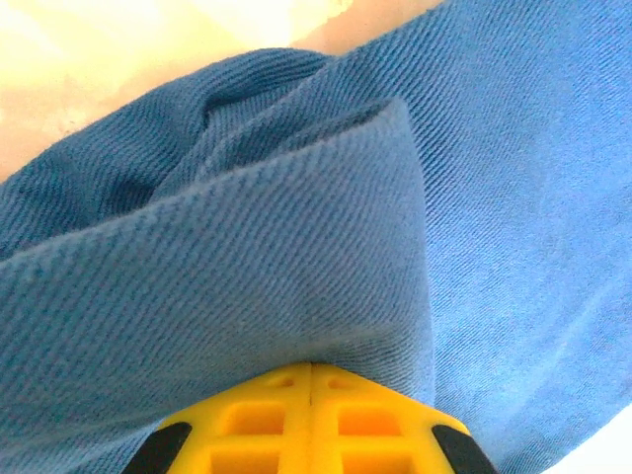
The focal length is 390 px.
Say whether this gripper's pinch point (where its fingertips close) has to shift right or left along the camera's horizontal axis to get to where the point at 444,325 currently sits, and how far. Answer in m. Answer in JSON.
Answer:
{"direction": "right", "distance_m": 0.045}

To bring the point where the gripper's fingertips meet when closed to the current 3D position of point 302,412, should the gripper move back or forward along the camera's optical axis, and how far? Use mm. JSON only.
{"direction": "back", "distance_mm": 25}

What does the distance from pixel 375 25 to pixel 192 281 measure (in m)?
0.084

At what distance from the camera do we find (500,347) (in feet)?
0.490

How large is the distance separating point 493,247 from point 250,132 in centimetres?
8.5

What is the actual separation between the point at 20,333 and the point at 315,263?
0.050 meters

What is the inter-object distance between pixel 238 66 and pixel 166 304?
5.8cm

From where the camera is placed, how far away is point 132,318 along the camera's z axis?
0.068m

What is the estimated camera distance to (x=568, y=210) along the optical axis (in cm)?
13.8

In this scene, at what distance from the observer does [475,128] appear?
10.4cm

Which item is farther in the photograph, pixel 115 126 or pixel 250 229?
pixel 115 126

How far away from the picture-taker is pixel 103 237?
6.2 cm

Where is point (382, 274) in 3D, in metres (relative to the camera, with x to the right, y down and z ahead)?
(0.015, 0.007, 0.079)

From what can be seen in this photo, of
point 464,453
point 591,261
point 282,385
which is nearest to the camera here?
point 464,453

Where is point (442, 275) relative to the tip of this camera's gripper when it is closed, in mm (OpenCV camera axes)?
(41, -23, 28)

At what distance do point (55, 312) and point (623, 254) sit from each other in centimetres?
19.6

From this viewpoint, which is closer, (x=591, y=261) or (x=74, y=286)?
(x=74, y=286)

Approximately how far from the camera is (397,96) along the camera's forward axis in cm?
9.3

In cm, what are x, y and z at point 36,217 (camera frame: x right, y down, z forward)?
(-6.4, -0.5, 9.0)

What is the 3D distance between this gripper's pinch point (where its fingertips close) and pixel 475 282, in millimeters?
68

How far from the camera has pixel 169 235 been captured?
64mm

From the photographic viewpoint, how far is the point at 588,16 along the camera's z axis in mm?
109

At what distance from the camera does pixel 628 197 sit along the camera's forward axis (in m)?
0.147

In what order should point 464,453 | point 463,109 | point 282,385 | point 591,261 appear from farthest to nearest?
point 591,261 → point 463,109 → point 282,385 → point 464,453

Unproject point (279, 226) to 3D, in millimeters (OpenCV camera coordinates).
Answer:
(-5, -2, 68)

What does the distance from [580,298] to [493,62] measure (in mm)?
112

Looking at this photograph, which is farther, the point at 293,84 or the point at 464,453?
the point at 293,84
